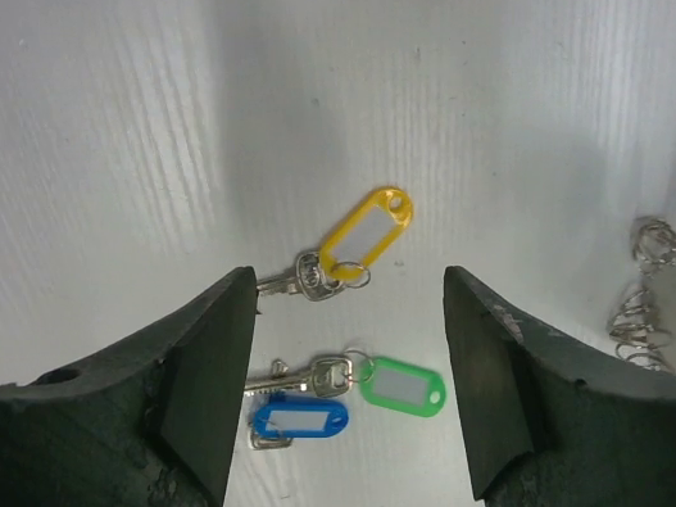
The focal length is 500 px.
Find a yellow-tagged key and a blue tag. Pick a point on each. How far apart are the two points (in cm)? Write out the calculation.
Yellow-tagged key: at (357, 243), depth: about 21.9 cm
Blue tag: at (291, 417), depth: about 24.3 cm
Offset in the image plane: about 9.2 cm
Depth offset = 24.3 - 21.9 = 2.4 cm
Straight-line distance = sqrt(offset in the image plane^2 + depth offset^2) = sqrt(9.2^2 + 2.4^2) = 9.5 cm
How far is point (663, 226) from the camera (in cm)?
23.9
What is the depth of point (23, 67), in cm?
17.2
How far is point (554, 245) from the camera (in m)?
0.237
